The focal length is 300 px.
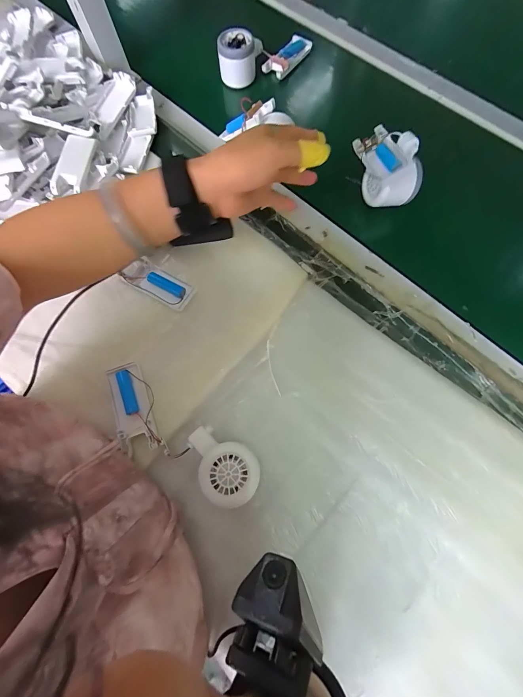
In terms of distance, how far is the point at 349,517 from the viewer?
311 mm

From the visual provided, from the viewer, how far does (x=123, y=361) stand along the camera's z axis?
35.1 cm

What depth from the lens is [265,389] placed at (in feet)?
1.163

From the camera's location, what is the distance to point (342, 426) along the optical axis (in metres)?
0.335

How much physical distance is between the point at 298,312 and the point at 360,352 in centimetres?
9.0

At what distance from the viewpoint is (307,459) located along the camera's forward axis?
33.0 centimetres

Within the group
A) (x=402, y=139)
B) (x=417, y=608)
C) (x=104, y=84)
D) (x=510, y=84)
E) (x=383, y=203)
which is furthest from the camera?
(x=510, y=84)

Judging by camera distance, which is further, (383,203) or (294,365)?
(383,203)

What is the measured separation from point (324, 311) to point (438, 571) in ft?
0.960

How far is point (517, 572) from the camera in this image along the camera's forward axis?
292 mm

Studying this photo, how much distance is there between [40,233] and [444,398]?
43.3 cm

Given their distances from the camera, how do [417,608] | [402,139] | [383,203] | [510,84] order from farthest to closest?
[510,84] > [383,203] > [402,139] > [417,608]

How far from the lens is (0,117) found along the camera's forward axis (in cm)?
38.3

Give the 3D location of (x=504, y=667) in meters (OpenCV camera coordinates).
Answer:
(0.218, 0.286, 0.267)

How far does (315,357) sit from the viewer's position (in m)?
0.360

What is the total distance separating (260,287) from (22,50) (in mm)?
495

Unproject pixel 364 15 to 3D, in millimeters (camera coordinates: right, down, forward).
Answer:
(246, -791, 708)

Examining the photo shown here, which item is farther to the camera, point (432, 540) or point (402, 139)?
point (402, 139)

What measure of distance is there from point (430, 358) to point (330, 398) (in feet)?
0.441

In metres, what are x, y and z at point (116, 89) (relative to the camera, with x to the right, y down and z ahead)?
(-0.224, -0.398, 0.459)

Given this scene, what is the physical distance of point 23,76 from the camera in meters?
0.429

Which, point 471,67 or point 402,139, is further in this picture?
point 471,67

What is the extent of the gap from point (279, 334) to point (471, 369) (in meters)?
0.230
